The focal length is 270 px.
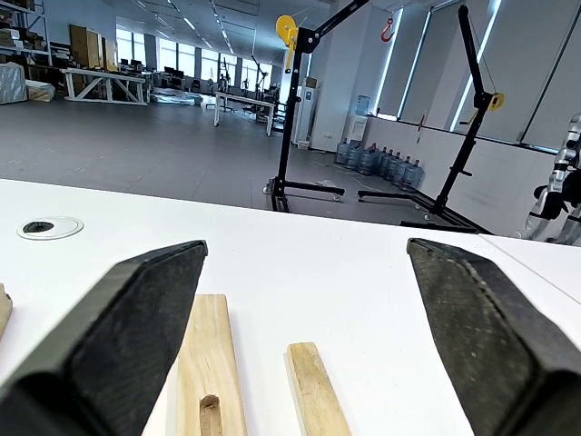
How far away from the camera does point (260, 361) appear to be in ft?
0.740

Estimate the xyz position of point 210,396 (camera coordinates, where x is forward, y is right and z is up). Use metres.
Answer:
(0.173, -0.055, -0.103)

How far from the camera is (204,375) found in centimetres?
18.7

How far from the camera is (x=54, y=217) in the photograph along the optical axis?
1.178ft

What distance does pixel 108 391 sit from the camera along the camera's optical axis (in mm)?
53

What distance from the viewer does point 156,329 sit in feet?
0.225

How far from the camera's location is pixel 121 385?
56mm

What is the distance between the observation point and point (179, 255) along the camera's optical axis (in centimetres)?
8.0

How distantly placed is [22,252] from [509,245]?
81.9cm

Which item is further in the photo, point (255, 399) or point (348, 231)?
point (348, 231)

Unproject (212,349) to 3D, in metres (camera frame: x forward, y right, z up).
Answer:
(0.206, -0.063, -0.088)

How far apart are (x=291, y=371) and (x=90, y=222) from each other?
13.15 inches

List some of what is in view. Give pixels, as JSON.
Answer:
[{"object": "racks", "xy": [288, 117]}]

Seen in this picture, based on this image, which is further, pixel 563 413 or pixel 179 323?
pixel 179 323

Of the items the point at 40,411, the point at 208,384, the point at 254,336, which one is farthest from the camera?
the point at 254,336

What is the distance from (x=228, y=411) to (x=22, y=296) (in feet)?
0.715

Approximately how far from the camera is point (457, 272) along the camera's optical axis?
7.0 cm

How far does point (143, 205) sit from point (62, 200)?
0.107 m
